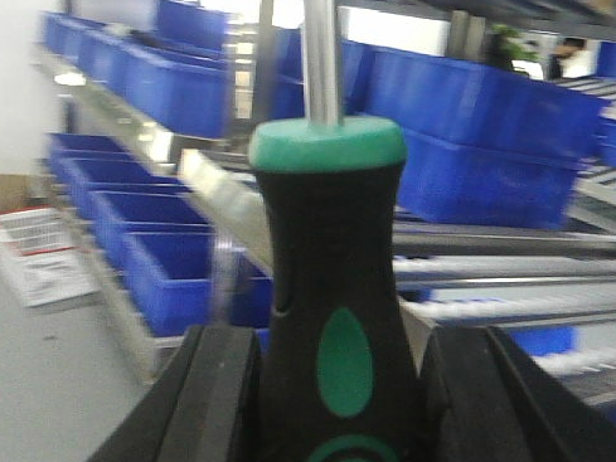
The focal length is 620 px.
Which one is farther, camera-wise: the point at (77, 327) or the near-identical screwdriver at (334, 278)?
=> the point at (77, 327)
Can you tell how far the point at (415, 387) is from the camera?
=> approximately 0.106 metres
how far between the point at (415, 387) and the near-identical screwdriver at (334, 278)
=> approximately 0.023 metres
